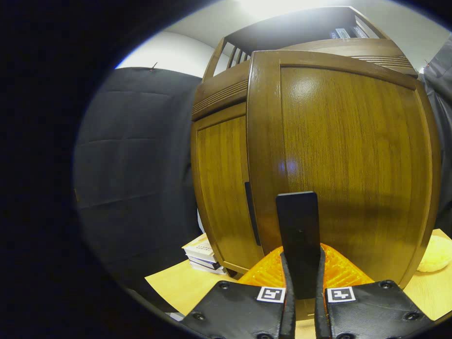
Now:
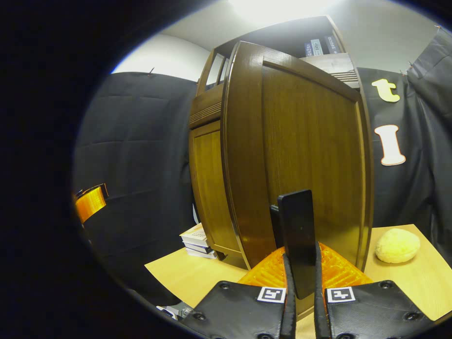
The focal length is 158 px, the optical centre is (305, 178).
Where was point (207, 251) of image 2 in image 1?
[215, 266]
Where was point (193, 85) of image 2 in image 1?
[198, 80]
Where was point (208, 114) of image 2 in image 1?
[217, 101]
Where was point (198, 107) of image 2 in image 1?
[203, 94]
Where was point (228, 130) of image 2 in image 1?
moved
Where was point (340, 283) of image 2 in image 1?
on the gripper
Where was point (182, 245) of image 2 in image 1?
[186, 258]
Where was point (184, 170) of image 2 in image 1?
[188, 172]
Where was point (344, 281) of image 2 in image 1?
on the gripper
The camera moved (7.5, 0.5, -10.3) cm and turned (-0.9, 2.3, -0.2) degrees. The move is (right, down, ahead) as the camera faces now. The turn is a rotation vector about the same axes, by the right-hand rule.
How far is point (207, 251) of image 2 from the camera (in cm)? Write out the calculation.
Same point in image 1: (215, 266)
Lens distortion: too large to triangulate
Depth by eye ≈ 50.4 cm
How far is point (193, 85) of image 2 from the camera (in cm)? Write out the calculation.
Same point in image 1: (198, 80)
Lens distortion: too large to triangulate
Depth by eye ≈ 91.4 cm
